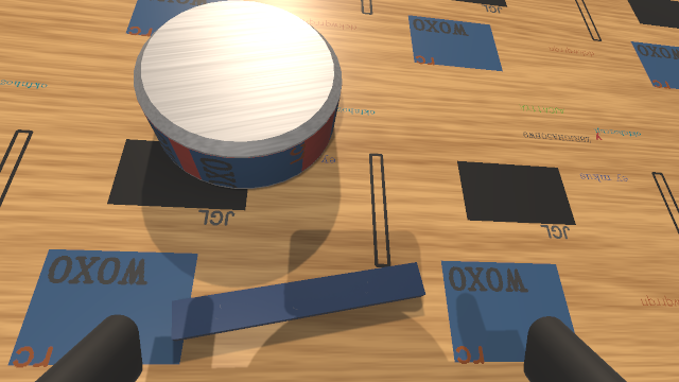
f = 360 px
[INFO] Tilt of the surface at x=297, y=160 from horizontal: 90 degrees
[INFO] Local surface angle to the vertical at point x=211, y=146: 45 degrees
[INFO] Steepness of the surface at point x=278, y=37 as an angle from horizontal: 0 degrees
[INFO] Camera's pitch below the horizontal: 63 degrees
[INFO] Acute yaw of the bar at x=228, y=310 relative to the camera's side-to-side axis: 11 degrees
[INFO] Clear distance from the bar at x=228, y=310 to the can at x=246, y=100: 43 millimetres
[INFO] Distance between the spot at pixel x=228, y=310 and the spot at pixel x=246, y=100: 80 millimetres
